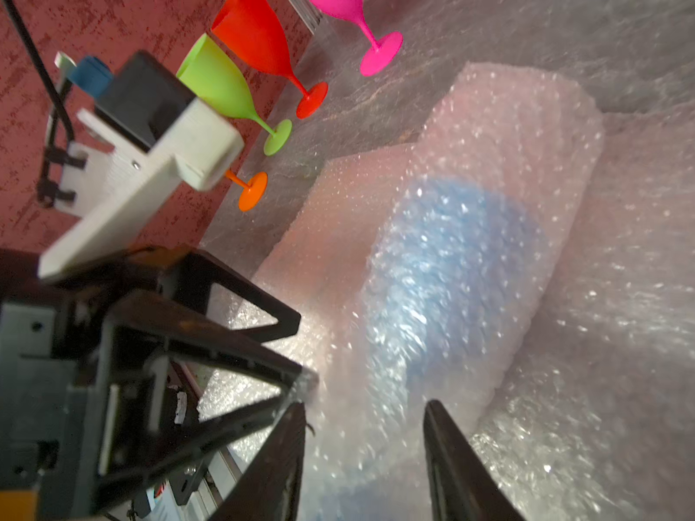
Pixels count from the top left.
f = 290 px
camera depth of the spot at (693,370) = 11.9 centimeters
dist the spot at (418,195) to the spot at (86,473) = 15.2 centimeters
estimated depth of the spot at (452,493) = 6.8 centimeters
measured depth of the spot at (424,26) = 39.1 centimeters
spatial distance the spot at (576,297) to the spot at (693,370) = 4.9 centimeters
